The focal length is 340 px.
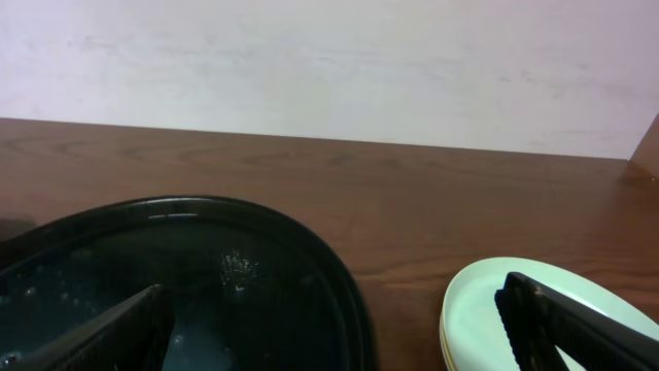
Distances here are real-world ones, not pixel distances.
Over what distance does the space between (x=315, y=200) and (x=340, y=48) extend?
262 millimetres

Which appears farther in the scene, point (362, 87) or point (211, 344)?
point (362, 87)

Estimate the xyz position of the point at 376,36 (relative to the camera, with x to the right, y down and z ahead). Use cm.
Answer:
(8.0, -23.6, 53.3)

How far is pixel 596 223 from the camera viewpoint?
1.437 ft

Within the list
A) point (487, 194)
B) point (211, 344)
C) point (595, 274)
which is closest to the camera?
point (211, 344)

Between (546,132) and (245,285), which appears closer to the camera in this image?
(245,285)

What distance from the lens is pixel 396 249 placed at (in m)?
0.37

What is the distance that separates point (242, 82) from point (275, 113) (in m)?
0.08

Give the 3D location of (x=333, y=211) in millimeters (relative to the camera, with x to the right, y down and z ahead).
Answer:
(8, 35, 424)

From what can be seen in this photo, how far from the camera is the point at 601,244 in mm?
399

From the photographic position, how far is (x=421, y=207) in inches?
17.57

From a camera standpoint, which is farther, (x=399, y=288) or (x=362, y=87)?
(x=362, y=87)

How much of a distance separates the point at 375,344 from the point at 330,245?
0.13 m

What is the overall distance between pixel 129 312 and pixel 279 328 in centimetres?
21.5

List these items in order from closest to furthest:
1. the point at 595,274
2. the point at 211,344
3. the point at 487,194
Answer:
1. the point at 211,344
2. the point at 595,274
3. the point at 487,194

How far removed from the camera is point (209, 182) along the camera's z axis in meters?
0.46

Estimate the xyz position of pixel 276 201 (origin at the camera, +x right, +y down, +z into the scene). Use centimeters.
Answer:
(-6.5, 2.3, 43.7)

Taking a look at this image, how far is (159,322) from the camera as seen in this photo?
0.288 ft

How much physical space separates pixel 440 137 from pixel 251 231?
0.41m

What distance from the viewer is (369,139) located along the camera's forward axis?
61.9 cm

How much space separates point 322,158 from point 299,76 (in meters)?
0.14

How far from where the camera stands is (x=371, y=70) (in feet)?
1.83

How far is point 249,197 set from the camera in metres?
0.44
